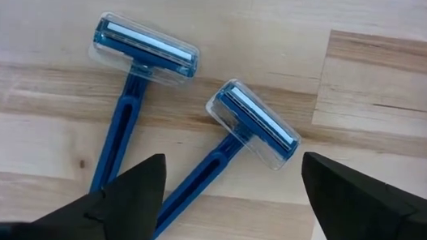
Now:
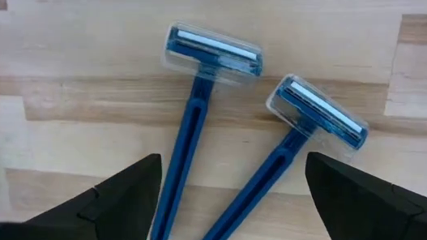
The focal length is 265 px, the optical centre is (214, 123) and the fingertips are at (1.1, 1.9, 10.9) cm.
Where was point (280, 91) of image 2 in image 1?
[220, 95]
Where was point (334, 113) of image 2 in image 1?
[269, 122]
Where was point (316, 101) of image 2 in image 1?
[253, 109]
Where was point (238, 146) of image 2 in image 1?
[172, 147]
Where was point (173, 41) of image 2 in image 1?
[103, 34]
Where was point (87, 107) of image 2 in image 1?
[6, 96]
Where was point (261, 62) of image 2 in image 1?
[195, 63]
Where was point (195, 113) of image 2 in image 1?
[127, 111]
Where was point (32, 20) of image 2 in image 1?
out of view
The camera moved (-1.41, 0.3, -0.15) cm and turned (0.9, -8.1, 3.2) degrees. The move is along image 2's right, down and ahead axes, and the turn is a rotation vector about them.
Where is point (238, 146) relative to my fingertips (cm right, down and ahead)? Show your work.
Match in image 1: (172, 147)
Lens distortion: small
Corrected for the turn = (172, 147) rotated by (-0.9, 8.1, -3.2) degrees = (211, 152)
Disparity in x = 211 − 238 = -27 px
Pixels from centre = 211 − 214 = -3 px
Depth = (focal length × move right − pixels from centre × move ahead) ÷ disparity = (265 × (-1.41) − (-3) × (-0.15)) ÷ (-27) = (-373.65 − 0.45) ÷ (-27) = -374.1 ÷ (-27) = 13.9 cm
Right of the camera = (x − centre x) × depth ÷ focal length = (238 − 214) × 13.9 ÷ 265 = 1.3 cm
Down from the camera = (y − centre y) × depth ÷ focal length = (146 − 123) × 13.9 ÷ 265 = 1.2 cm
Offset = (right, down, depth) − fingertips = (1.3, 1.2, 13.9) − (1.1, 1.9, 10.9) = (0.2, -0.7, 3.0) cm
Is that point where the fingertips would close? no
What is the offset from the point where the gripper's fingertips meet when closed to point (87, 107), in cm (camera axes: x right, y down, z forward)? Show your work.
Match in image 1: (6, 96)
Lens distortion: small
Corrected for the turn = (6, 96) rotated by (-0.9, 8.1, -3.2) degrees = (60, 112)
Disparity in x = 60 − 87 = -27 px
Pixels from centre = 60 − 214 = -154 px
Depth = (focal length × move right − pixels from centre × move ahead) ÷ disparity = (265 × (-1.41) − (-154) × (-0.15)) ÷ (-27) = (-373.65 − 23.1) ÷ (-27) = -396.75 ÷ (-27) = 14.7 cm
Right of the camera = (x − centre x) × depth ÷ focal length = (87 − 214) × 14.7 ÷ 265 = -7.0 cm
Down from the camera = (y − centre y) × depth ÷ focal length = (107 − 123) × 14.7 ÷ 265 = -0.9 cm
Offset = (right, down, depth) − fingertips = (-7.0, -0.9, 14.7) − (1.1, 1.9, 10.9) = (-8.1, -2.8, 3.8) cm
Is that point where the fingertips would close? no
